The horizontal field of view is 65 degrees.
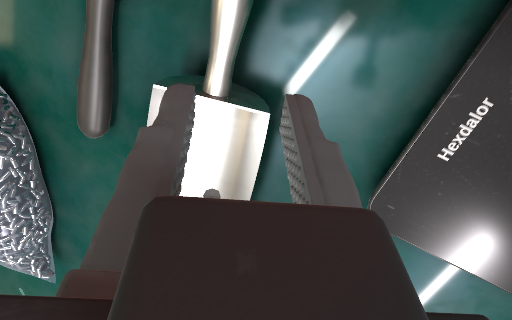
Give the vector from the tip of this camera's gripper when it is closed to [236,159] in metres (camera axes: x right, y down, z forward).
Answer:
(-0.007, 0.021, 0.119)

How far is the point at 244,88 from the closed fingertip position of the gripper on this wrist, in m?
0.096

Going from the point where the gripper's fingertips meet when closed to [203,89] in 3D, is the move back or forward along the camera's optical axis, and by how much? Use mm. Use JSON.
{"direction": "forward", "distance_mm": 76}

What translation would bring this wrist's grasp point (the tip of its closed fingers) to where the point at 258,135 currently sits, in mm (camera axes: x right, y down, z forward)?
(9, 6, 93)

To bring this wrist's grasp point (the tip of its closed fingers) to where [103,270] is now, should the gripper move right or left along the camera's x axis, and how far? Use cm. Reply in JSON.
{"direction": "left", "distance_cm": 2.2}

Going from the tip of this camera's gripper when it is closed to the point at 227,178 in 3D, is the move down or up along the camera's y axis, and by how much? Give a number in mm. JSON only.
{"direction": "down", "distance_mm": 35}

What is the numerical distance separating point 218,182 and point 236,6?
0.449 feet

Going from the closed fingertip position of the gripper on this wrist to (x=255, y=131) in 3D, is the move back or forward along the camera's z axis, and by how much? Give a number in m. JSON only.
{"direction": "forward", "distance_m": 0.095}

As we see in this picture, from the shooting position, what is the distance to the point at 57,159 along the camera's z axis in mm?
343

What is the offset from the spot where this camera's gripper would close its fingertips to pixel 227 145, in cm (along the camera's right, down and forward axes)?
(-1.3, 1.1, 11.7)

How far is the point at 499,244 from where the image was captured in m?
0.249

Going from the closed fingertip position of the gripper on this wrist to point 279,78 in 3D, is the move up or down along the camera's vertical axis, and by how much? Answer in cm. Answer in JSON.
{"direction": "up", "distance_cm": 3.0}

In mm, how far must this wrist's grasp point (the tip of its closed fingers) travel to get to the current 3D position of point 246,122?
102

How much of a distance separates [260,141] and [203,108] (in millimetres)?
47

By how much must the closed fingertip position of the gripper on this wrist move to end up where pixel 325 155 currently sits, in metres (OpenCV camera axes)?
(0.029, 0.020, -0.042)

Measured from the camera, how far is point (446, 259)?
10.42 inches

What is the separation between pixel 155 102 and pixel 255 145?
6.9cm

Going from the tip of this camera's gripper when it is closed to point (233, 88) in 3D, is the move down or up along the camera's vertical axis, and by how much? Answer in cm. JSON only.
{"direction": "up", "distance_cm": 2.4}

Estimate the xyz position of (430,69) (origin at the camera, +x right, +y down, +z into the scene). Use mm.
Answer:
(99, -51, 228)

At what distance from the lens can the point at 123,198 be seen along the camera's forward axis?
98 mm
